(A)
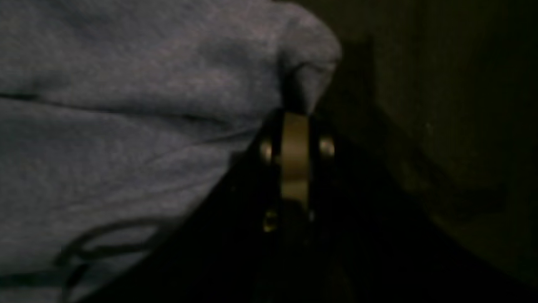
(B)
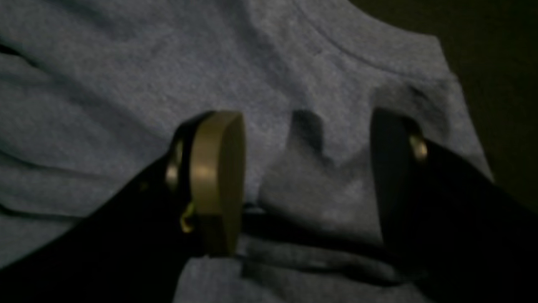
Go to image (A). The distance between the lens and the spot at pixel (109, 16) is 15.9 cm.
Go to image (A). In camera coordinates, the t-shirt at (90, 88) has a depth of 14.7 cm.
